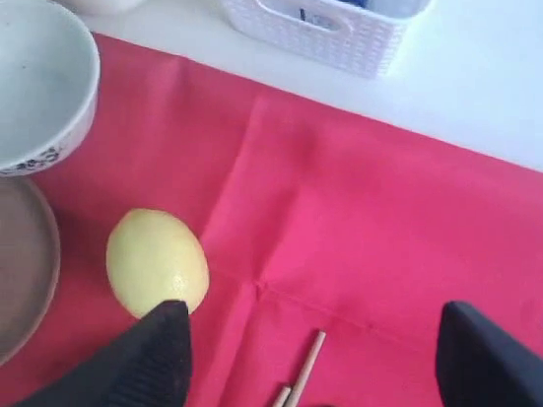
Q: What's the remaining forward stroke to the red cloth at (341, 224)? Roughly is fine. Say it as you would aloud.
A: Twenty centimetres.
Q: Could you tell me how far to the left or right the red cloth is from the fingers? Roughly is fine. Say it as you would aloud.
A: Two centimetres to the right.
